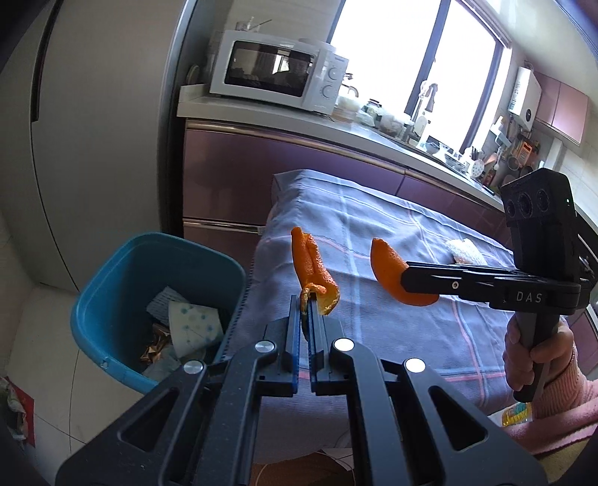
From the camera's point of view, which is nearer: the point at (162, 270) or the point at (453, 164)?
The point at (162, 270) is closest.

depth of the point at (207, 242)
It's about 29.3 inches away.

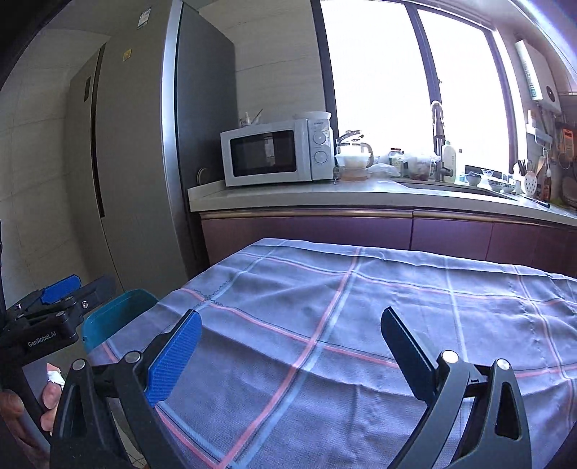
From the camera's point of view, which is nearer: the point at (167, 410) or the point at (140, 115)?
The point at (167, 410) is closest.

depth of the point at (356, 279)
It's about 13.0 inches away.

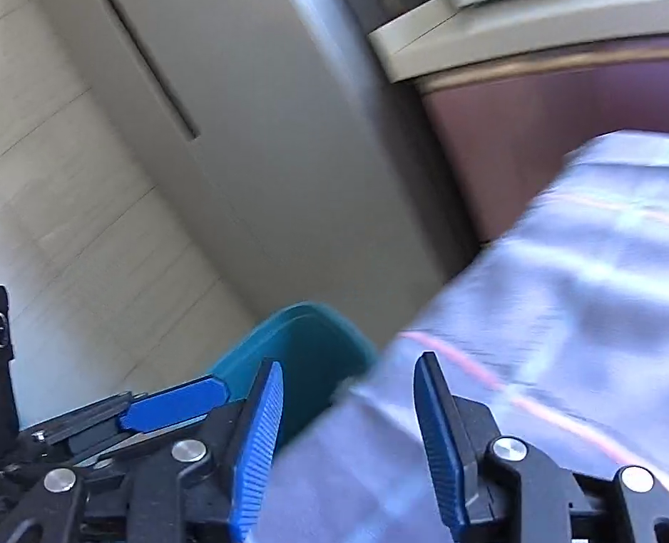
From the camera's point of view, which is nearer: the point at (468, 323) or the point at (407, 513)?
The point at (407, 513) is closest.

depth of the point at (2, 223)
It's about 39.4 inches away.

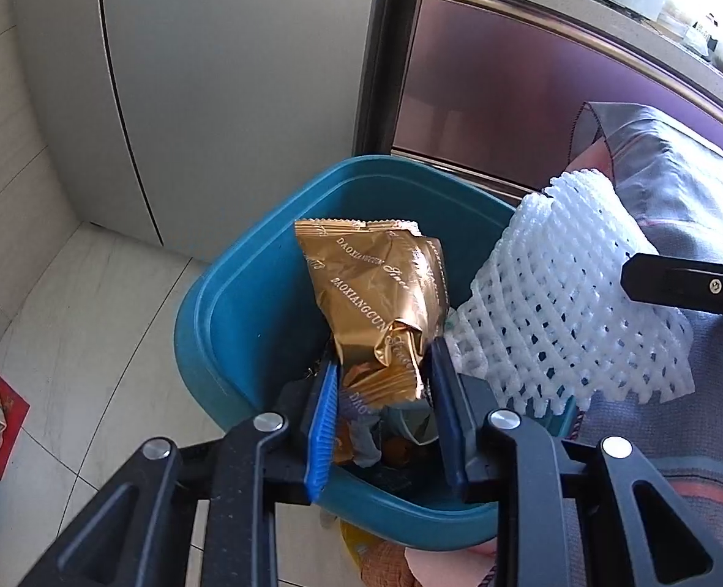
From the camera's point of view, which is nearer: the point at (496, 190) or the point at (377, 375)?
The point at (377, 375) is closest.

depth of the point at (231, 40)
It's about 17.5 inches away.

